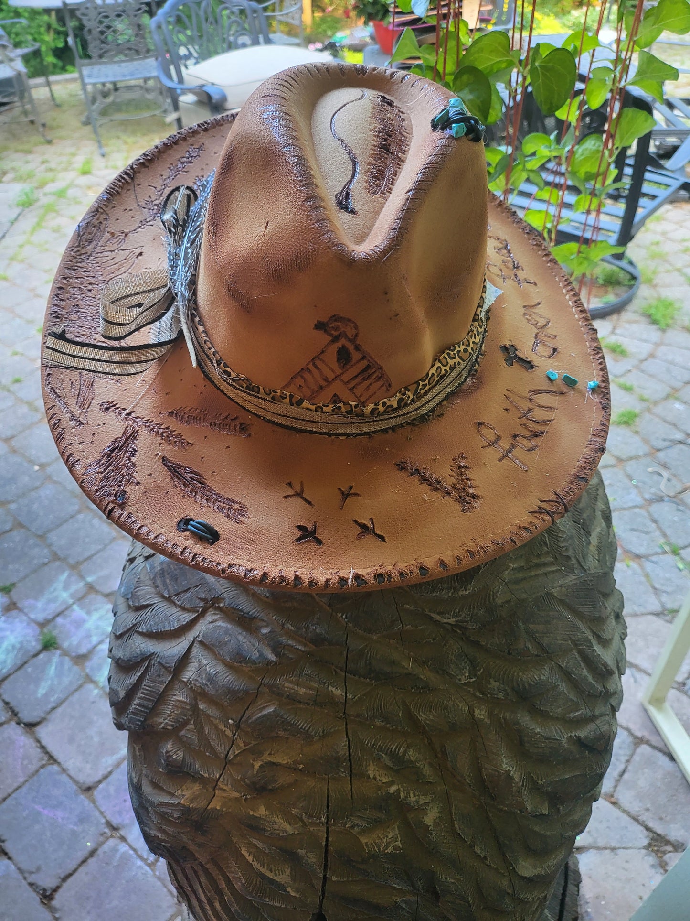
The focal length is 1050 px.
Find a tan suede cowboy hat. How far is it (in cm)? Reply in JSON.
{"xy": [324, 344], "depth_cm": 57.8}
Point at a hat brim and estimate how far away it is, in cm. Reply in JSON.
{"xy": [319, 475], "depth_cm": 61.0}
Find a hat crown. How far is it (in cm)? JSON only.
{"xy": [340, 236], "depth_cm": 55.7}
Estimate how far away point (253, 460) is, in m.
0.617
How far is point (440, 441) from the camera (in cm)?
62.9
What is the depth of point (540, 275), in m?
0.756
